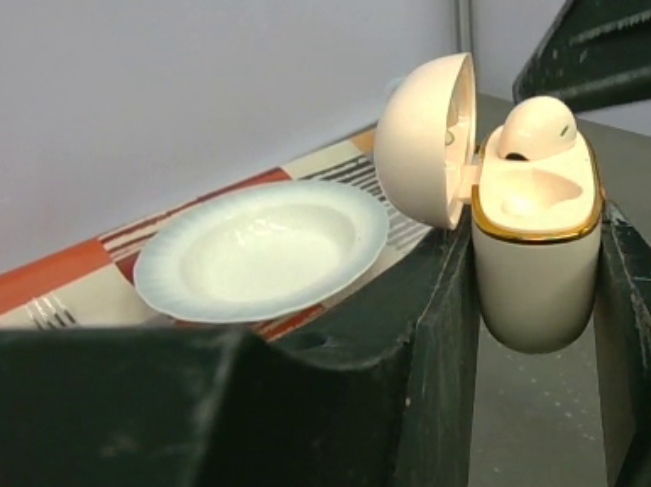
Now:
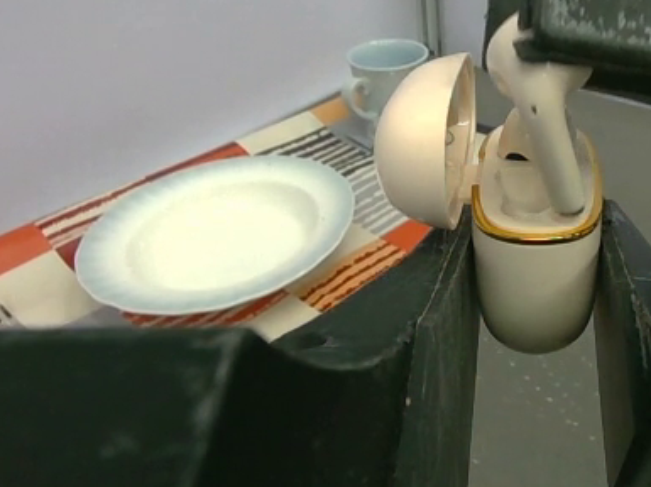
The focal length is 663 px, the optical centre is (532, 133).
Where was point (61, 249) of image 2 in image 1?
[120, 262]
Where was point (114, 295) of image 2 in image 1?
[169, 304]
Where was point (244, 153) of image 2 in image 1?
[287, 177]
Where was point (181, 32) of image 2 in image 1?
[234, 64]
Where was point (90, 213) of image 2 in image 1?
[147, 230]
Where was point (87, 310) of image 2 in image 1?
[143, 317]
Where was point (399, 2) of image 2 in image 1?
[436, 37]
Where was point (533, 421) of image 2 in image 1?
[552, 434]
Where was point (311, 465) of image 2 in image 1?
on the gripper
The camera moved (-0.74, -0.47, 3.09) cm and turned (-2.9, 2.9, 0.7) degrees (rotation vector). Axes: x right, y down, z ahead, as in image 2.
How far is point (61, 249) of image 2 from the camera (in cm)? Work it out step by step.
Match in image 1: (120, 262)
Lens distortion: too large to triangulate
Depth ≈ 54.5 cm
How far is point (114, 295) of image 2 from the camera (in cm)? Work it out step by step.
Match in image 1: (169, 304)
Lens distortion: too large to triangulate
Depth ≈ 45.7 cm
